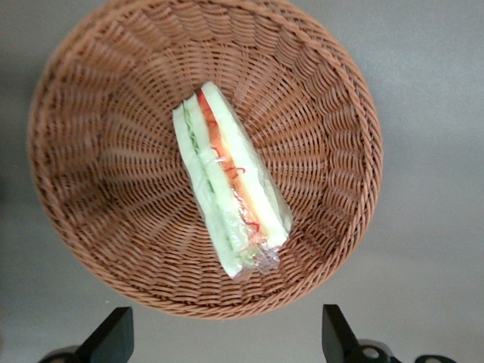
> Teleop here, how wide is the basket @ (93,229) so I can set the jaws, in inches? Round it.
11
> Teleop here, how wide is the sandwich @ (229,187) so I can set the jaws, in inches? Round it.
2
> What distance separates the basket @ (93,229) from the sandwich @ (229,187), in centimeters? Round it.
16
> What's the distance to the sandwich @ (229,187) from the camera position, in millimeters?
237
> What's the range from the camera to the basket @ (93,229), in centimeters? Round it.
31
